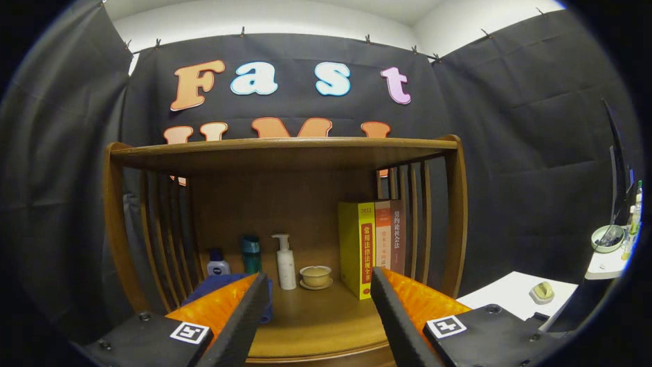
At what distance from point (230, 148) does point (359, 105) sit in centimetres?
119.9

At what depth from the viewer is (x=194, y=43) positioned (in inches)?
41.53

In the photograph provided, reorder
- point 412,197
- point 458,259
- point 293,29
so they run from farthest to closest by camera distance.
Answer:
point 293,29
point 412,197
point 458,259

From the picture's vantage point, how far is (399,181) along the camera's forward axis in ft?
1.99

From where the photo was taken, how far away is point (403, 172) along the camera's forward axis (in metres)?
0.61

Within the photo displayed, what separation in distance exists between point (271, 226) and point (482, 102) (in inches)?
67.63

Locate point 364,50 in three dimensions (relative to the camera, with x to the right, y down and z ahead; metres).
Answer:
(0.309, -1.184, 1.457)

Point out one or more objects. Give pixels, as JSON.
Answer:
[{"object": "white side table", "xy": [515, 293]}]

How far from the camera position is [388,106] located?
141.5cm

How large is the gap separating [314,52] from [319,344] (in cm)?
168.3

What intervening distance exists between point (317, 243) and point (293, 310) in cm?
25.9

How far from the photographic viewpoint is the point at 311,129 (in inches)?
47.16

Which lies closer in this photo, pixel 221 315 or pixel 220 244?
pixel 221 315

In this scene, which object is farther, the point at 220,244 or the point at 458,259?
the point at 220,244

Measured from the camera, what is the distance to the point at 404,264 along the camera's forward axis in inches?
21.28

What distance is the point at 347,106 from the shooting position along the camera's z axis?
130.3 cm

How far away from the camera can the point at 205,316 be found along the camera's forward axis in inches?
2.98

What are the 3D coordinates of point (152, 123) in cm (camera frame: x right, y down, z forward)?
(-95.9, -38.7, 94.9)
